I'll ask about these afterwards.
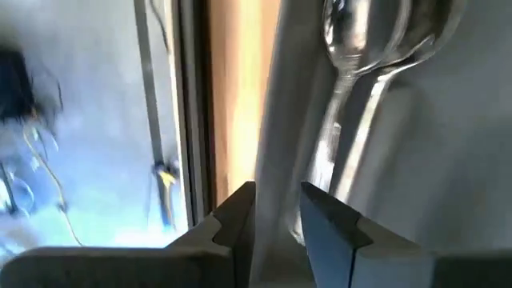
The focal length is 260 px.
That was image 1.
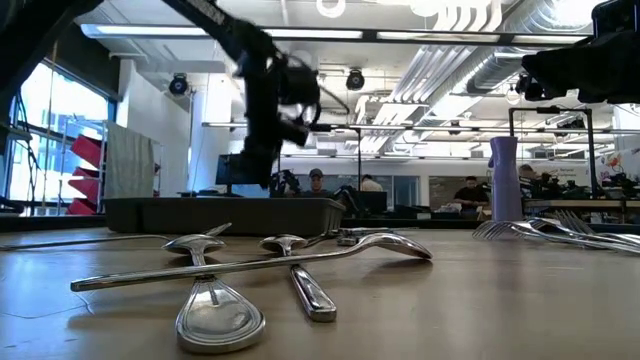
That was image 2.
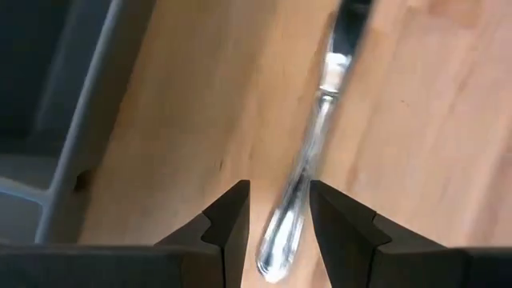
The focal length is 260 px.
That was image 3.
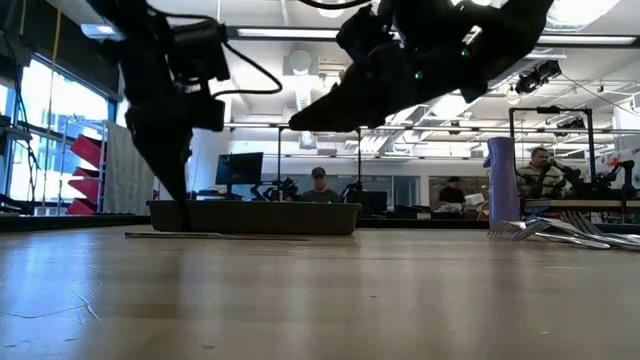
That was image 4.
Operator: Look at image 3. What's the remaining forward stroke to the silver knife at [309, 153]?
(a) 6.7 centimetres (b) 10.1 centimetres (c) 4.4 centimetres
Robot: (c) 4.4 centimetres
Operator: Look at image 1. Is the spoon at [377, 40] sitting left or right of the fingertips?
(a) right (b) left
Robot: (a) right
